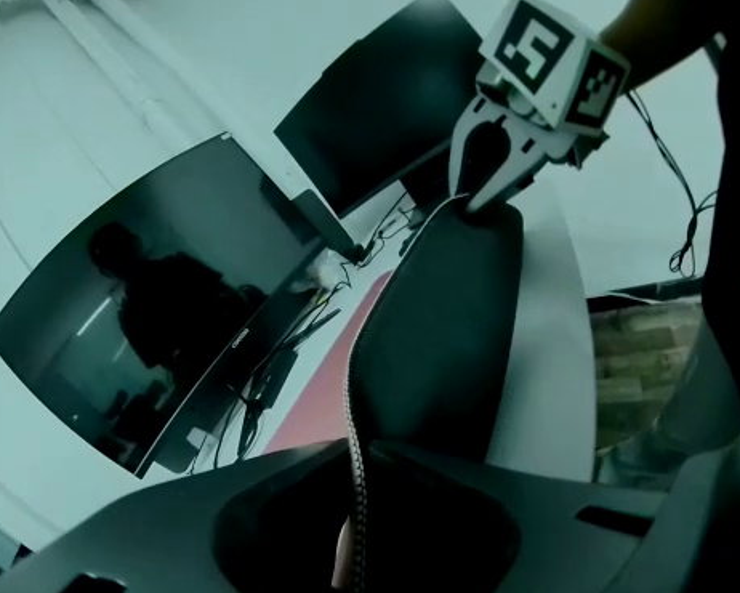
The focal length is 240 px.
- Next, the distance between the point at (479, 380) and the point at (535, 468). (Unit: cm)
- About 6.8 cm, straight-line.
- Next, the distance between the point at (438, 345) and the point at (351, 141). (Unit: cm)
- About 59.8 cm, straight-line.
- Next, the distance between the point at (361, 318) and the point at (391, 186). (Unit: cm)
- About 59.6 cm, straight-line.
- Farther one, the point at (391, 186) or the point at (535, 468)?
- That would be the point at (391, 186).
